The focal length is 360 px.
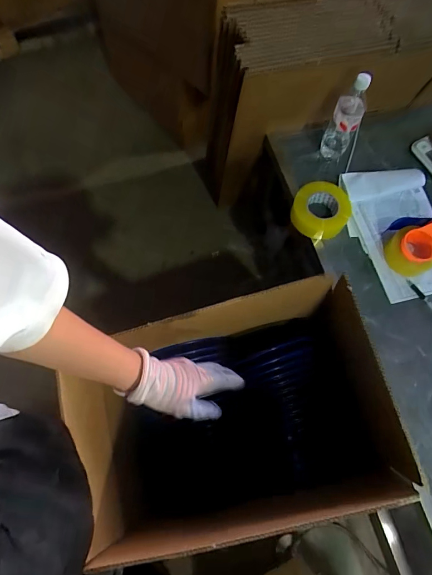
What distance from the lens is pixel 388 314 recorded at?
2.710 ft

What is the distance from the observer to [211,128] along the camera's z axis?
1.286 metres

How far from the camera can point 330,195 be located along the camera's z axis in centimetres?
87.9

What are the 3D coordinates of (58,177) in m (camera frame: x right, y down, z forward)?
(-0.641, -0.447, 1.457)

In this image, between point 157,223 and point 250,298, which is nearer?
point 250,298

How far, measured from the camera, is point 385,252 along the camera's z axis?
862mm

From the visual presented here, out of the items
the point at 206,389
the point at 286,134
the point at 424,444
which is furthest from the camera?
the point at 286,134

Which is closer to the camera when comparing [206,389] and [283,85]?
[206,389]

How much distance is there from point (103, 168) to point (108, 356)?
1.222m

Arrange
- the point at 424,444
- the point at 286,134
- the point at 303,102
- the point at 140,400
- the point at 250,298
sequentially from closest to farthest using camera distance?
the point at 140,400 < the point at 250,298 < the point at 424,444 < the point at 303,102 < the point at 286,134

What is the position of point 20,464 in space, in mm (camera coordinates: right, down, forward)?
(-198, 179, 363)

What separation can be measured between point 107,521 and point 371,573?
80.0 centimetres

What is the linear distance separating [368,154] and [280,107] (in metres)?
0.281

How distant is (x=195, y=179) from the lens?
139.0cm

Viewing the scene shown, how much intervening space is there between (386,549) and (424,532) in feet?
0.375

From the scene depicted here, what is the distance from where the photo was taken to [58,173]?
57.44 inches

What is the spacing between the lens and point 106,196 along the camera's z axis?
4.719 ft

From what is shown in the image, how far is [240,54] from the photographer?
82.5cm

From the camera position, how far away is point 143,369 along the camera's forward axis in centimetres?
44.3

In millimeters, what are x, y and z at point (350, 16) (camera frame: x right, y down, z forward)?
(314, -633, 839)

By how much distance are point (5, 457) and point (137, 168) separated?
1.233 metres

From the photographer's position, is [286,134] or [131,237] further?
[131,237]

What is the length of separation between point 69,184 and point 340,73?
1080mm
